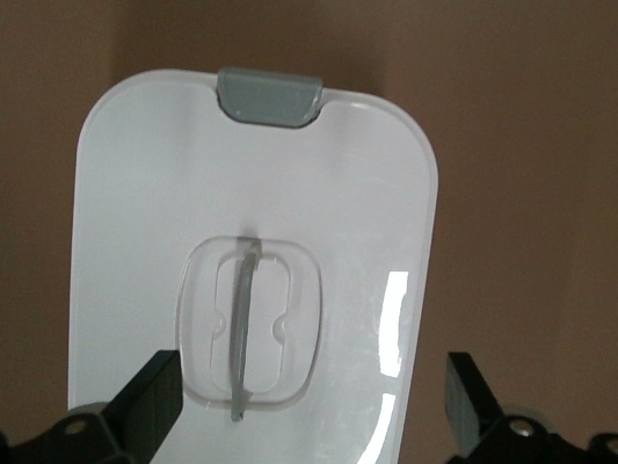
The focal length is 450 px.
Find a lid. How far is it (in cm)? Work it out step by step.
Position in the image: (142, 214)
Endpoints: (71, 270), (424, 289)
Apparent span = sqrt((424 - 71)^2 + (289 - 270)^2) = 354 px
Actual span: about 23.6 cm
Depth = focal length * actual span / apparent span = 450 * 23.6 / 354 = 30.0 cm
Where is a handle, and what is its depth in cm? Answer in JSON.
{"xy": [244, 318], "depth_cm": 30.1}
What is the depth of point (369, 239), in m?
0.303
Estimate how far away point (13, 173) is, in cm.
41.2
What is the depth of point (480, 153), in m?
0.458
